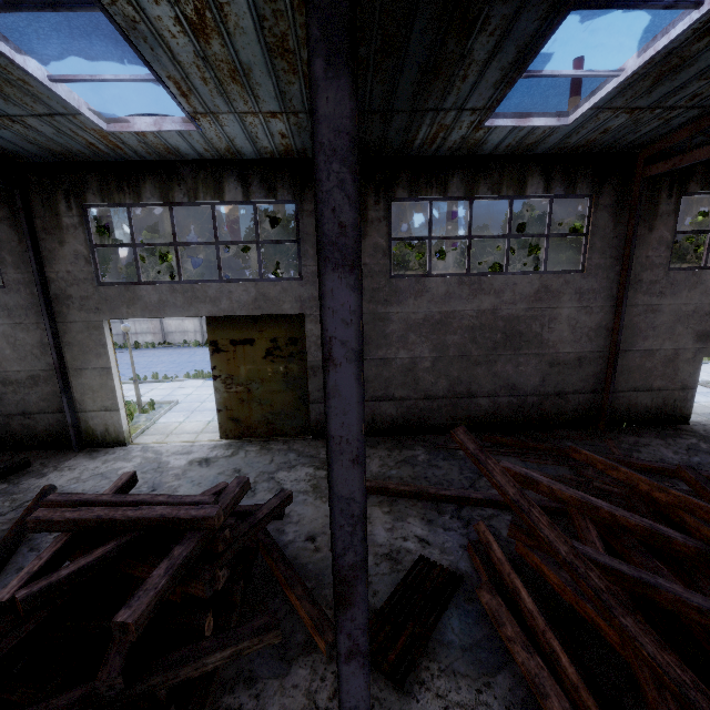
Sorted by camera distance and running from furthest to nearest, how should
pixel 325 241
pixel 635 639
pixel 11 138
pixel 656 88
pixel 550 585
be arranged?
pixel 11 138 → pixel 656 88 → pixel 550 585 → pixel 635 639 → pixel 325 241

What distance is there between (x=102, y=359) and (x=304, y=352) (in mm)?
5734

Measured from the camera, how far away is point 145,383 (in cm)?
1748

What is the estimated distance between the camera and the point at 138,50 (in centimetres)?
524

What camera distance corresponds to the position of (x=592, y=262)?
32.9 feet

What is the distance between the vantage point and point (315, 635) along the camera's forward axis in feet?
16.2

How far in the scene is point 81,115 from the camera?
6953mm

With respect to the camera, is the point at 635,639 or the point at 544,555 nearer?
the point at 635,639

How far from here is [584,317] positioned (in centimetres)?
1039

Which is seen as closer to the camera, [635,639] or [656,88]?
[635,639]

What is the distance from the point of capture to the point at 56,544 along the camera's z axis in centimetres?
472

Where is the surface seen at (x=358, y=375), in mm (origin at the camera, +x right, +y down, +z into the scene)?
(24, 125, 2158)

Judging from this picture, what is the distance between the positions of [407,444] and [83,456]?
9.43 meters

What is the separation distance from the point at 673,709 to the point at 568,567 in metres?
1.32

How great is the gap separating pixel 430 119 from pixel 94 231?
105 ft

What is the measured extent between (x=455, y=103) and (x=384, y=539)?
8556mm

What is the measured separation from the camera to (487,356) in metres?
10.6

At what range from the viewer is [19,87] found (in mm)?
6031

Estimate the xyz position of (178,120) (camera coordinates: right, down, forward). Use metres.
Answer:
(-3.72, -4.93, 7.46)

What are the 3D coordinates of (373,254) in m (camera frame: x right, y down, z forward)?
(0.50, -2.76, 9.76)

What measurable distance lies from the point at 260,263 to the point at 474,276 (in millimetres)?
5977

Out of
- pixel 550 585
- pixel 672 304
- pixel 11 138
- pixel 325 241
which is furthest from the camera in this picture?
pixel 672 304

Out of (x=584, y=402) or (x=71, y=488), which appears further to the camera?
(x=584, y=402)
